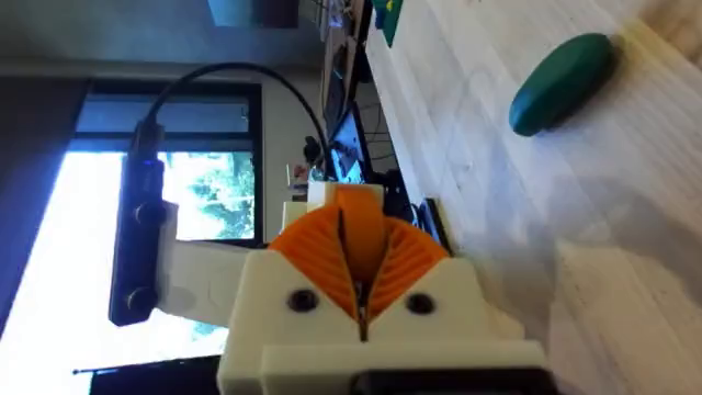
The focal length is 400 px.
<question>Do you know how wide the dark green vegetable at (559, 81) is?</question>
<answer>The dark green vegetable at (559, 81) is roughly 40 mm across.</answer>
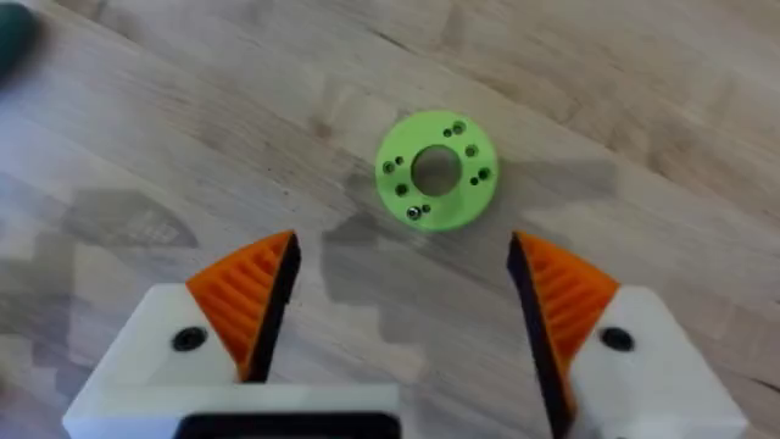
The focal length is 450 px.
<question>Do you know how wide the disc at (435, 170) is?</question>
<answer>The disc at (435, 170) is roughly 90 mm across.</answer>
